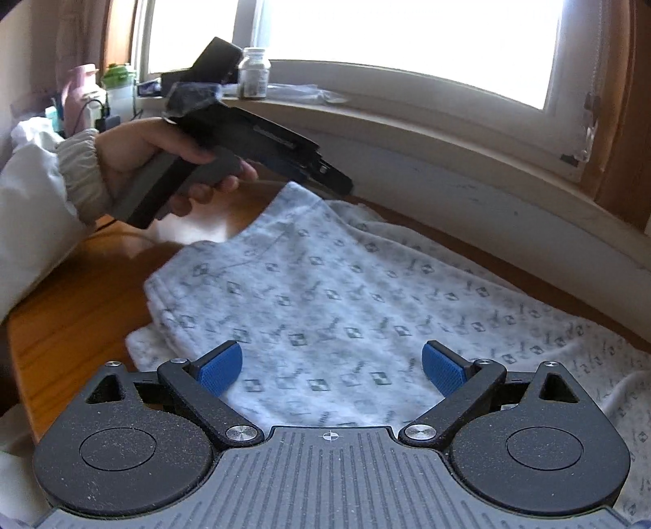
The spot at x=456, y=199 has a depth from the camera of 0.32 m.
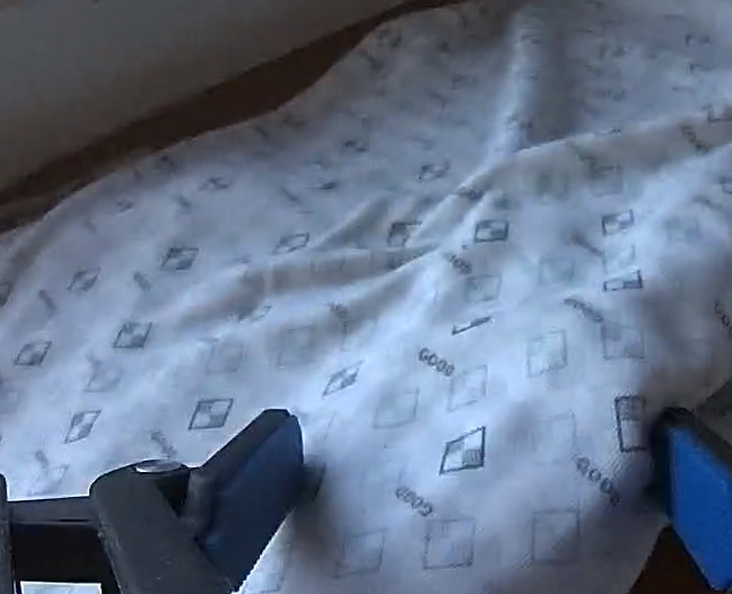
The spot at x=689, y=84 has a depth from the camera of 0.27 m.
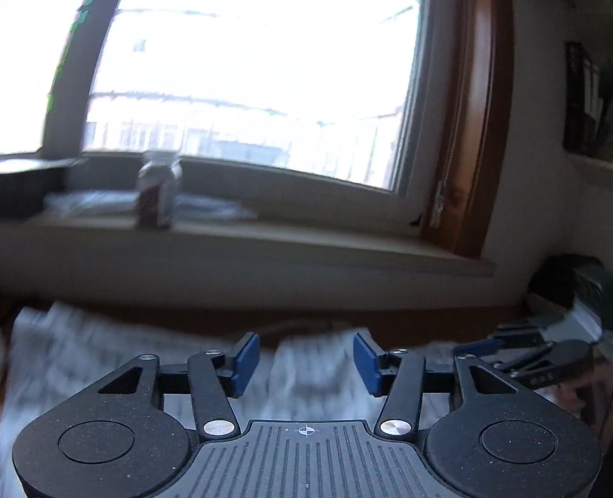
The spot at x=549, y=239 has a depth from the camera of 0.63 m.
